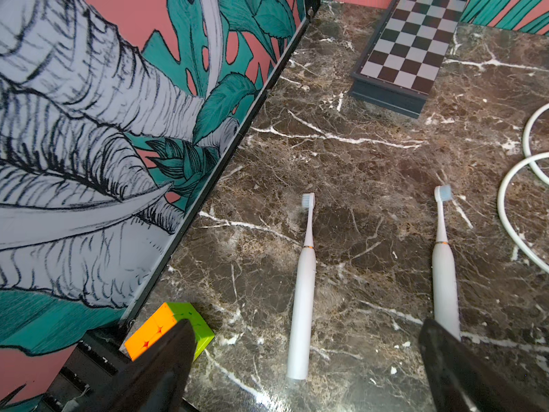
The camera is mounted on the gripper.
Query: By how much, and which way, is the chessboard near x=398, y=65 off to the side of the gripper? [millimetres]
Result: Roughly 153 millimetres right.
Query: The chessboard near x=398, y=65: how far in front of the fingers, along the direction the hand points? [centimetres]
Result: 36.5 centimetres more.
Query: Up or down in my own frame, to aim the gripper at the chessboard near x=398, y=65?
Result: Go up.
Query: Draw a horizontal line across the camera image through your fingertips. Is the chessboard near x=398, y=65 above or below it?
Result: The chessboard near x=398, y=65 appears above the fingertips in the camera image.
